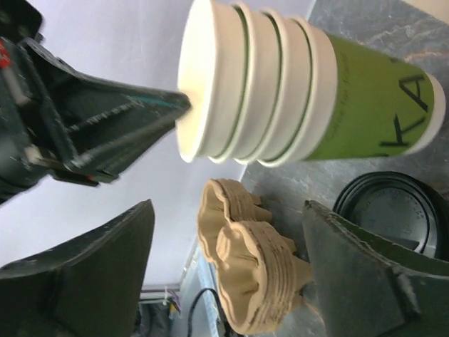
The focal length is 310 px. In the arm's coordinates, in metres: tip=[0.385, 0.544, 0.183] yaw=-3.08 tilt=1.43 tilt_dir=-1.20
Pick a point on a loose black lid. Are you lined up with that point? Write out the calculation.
Loose black lid: pixel (393, 217)
Spot straight below the gripper: (422, 228)
Error right in the picture ~ -0.021 m
Error up in the picture ~ 0.010 m
Picture right, in the arm's axes = (cos(yaw), sin(yaw)) = (cos(-3.08), sin(-3.08)) = (-0.998, -0.062)
Picture up, in the arm's axes = (-sin(yaw), cos(yaw)) = (0.062, -0.998)
Move = error right * picture right + error up * picture up = -0.021 * (-0.998, -0.062) + 0.010 * (0.062, -0.998) = (0.022, -0.009) m
Target = tip + move = (0.385, 0.544) + (0.022, -0.009) = (0.407, 0.535) m
Length of the move = sqrt(0.022**2 + (-0.009)**2) = 0.024 m
Lined up (within 0.02 m)? 0.024 >= 0.02, so no
